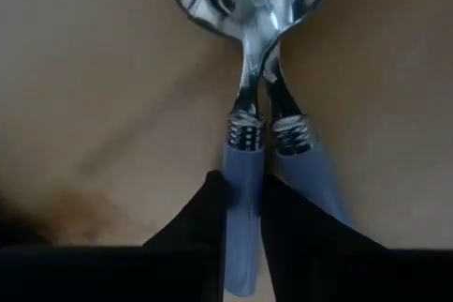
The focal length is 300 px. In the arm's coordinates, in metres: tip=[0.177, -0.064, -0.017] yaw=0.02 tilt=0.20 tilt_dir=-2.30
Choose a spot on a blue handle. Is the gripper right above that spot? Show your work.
Blue handle: at (242, 162)
Spot straight below the gripper: (247, 189)
Offset right in the image ~ -0.002 m
Offset up in the image ~ 0.019 m
Image right, in the arm's axes = (cos(yaw), sin(yaw)) = (cos(0.02), sin(0.02)) = (1.000, 0.020)
Image up, in the arm's axes = (-sin(yaw), cos(yaw)) = (-0.020, 1.000)
Move = offset right * image right + offset up * image up = -0.002 * (1.000, 0.020) + 0.019 * (-0.020, 1.000) = (-0.002, 0.019) m
Target = tip + move = (0.177, -0.064) + (-0.002, 0.019) = (0.175, -0.045) m
Length of the move = sqrt((-0.002)**2 + 0.019**2) = 0.019 m
Lined up (within 0.02 m)? 0.019 < 0.02, so yes
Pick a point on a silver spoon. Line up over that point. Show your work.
Silver spoon: at (247, 1)
Spot straight below the gripper: (247, 189)
Offset right in the image ~ -0.002 m
Offset up in the image ~ 0.063 m
Image right, in the arm's axes = (cos(yaw), sin(yaw)) = (cos(0.02), sin(0.02)) = (1.000, 0.020)
Image up, in the arm's axes = (-sin(yaw), cos(yaw)) = (-0.020, 1.000)
Move = offset right * image right + offset up * image up = -0.002 * (1.000, 0.020) + 0.063 * (-0.020, 1.000) = (-0.003, 0.063) m
Target = tip + move = (0.177, -0.064) + (-0.003, 0.063) = (0.174, -0.001) m
Length of the move = sqrt((-0.003)**2 + 0.063**2) = 0.063 m
Lined up to begin with (within 0.02 m)? 0.063 >= 0.02, so no
